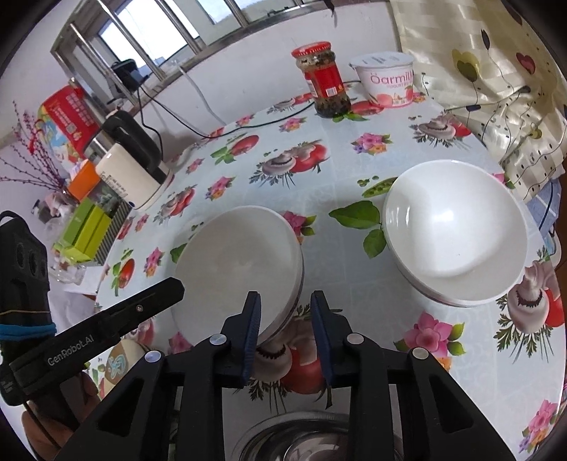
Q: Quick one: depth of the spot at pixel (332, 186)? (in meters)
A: 0.243 meters
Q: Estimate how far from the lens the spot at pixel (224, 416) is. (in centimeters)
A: 15.0 centimeters
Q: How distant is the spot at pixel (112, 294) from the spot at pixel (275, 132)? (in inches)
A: 18.5 inches
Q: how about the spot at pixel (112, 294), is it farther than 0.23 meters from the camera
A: yep
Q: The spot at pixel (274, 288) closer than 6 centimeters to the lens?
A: nope
